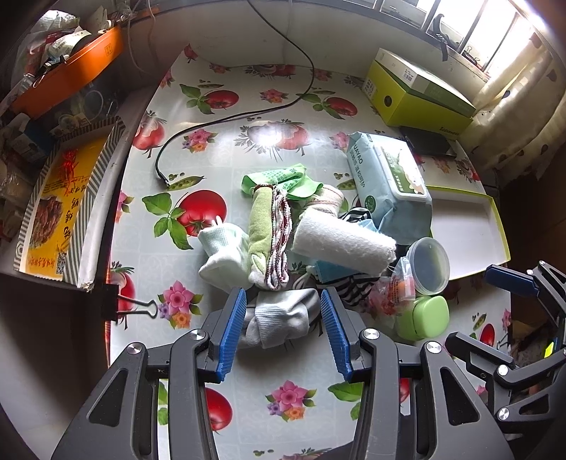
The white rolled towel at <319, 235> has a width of 0.04 metres.
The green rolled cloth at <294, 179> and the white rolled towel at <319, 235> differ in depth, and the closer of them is the white rolled towel.
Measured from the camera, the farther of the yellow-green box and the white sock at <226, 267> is the yellow-green box.
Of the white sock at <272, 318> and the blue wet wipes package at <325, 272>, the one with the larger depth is the blue wet wipes package.
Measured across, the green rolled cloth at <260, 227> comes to 0.02 metres.
